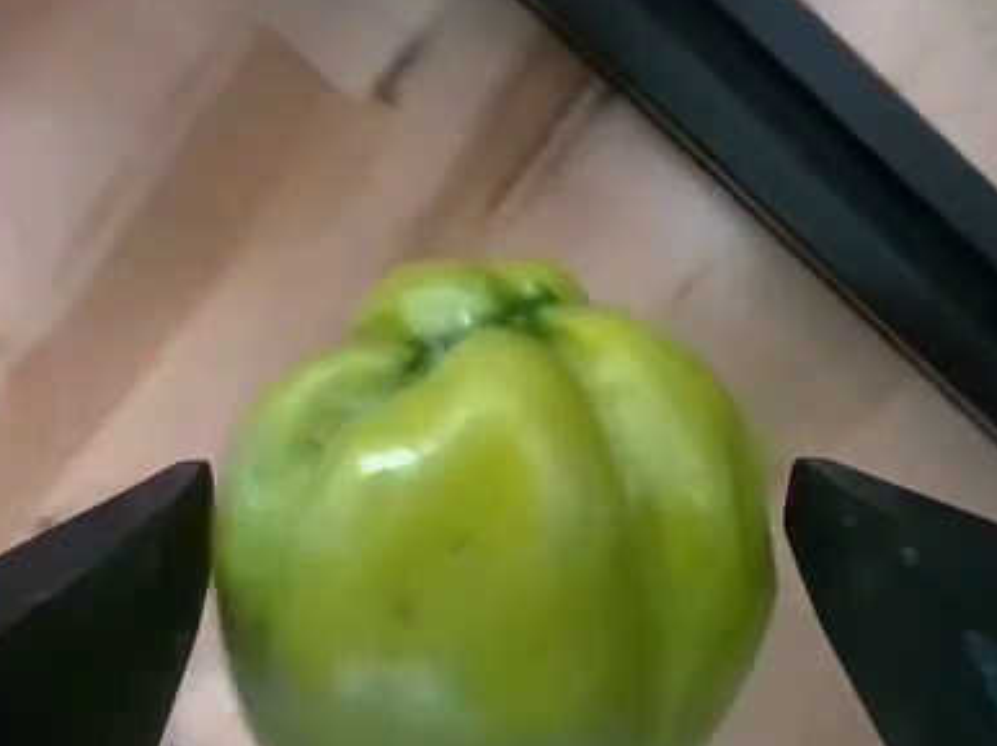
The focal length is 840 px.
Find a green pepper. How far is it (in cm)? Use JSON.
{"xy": [497, 520], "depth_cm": 8.5}
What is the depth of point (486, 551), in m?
0.085
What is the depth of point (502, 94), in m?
0.124
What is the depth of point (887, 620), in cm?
8.8
